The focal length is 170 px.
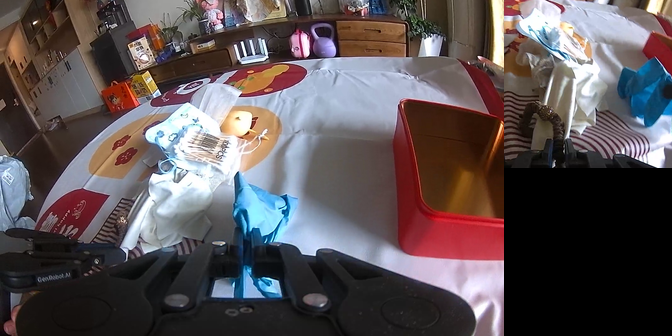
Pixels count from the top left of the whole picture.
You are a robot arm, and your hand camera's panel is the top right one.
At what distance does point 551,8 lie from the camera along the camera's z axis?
0.313 meters

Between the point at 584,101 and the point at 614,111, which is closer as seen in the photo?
the point at 584,101

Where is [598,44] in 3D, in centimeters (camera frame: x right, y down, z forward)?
(2.5, -8.9, 37.6)

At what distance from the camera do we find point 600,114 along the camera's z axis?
0.744ft

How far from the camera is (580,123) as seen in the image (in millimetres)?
189

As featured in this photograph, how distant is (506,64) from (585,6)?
1.547 ft

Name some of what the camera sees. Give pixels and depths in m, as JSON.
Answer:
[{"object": "brown scrunchie", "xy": [547, 119], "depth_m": 0.149}]

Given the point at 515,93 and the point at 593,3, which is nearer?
the point at 515,93

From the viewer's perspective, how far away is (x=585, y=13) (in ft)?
1.818

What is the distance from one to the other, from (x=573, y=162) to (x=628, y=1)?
2017 mm

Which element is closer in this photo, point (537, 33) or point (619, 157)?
point (619, 157)

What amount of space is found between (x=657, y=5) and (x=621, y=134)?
1.867 m

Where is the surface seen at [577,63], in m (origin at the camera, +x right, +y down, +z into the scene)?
(-0.013, -0.025, 0.210)

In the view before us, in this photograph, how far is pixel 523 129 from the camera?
165 mm

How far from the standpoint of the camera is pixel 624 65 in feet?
1.148

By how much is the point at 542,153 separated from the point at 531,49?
0.572ft

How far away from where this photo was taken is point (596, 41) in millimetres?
397

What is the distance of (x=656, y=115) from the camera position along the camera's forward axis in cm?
21.5
